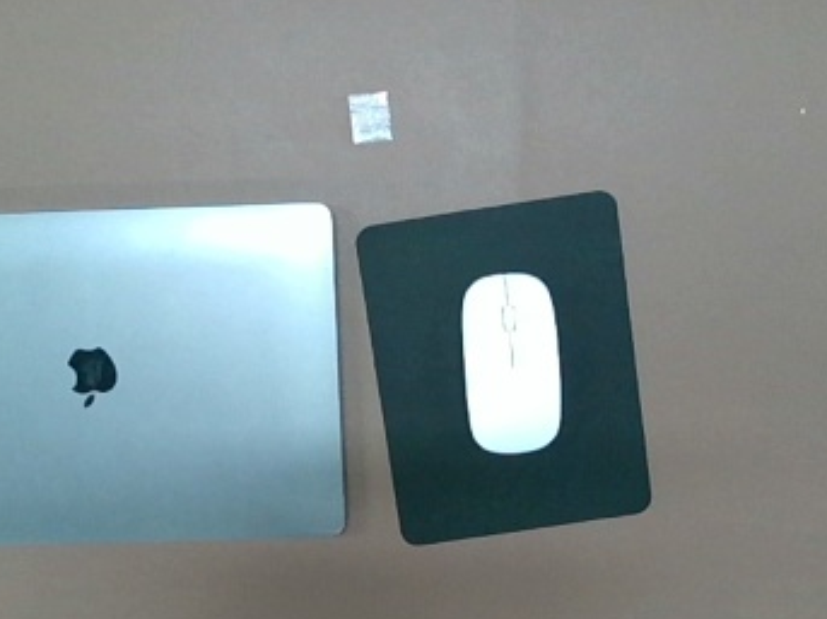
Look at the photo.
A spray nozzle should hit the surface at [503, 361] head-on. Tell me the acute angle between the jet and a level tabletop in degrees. 90
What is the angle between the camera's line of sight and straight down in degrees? 4
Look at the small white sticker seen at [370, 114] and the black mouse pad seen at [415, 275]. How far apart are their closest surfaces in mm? 48
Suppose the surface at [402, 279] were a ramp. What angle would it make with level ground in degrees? 0
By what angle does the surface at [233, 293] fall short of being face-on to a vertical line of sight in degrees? 1
